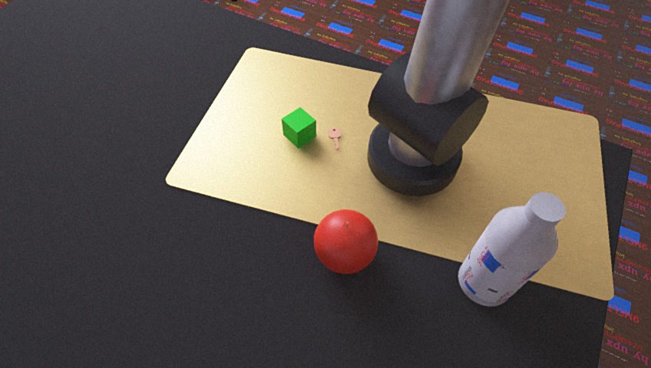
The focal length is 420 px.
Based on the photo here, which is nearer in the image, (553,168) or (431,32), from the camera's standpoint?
(431,32)

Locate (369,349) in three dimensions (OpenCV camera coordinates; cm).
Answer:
(4.9, 18.4, 46.8)

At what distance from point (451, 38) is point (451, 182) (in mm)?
228

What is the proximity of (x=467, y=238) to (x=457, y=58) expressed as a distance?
0.770 feet

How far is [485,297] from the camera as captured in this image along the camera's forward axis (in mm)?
475

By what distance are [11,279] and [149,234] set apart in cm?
16.5

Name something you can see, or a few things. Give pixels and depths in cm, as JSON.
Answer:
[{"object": "bottle", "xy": [512, 250], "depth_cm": 39.5}, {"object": "key", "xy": [335, 136], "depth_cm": 63.7}, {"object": "cube", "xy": [299, 127], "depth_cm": 60.2}]

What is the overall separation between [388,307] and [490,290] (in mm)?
115

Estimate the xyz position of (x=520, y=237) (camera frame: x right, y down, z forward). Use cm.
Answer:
(18.0, 4.9, 38.7)

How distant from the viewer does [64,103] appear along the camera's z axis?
680mm

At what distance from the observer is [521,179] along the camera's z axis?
0.60 meters

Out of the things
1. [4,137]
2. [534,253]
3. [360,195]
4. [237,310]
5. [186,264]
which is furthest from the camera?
[4,137]

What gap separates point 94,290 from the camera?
50.5 centimetres

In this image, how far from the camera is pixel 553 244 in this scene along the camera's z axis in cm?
39.1

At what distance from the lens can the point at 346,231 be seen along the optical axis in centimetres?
47.0

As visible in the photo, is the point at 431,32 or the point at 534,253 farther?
the point at 431,32

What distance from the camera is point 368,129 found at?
2.128 feet

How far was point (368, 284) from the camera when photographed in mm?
510
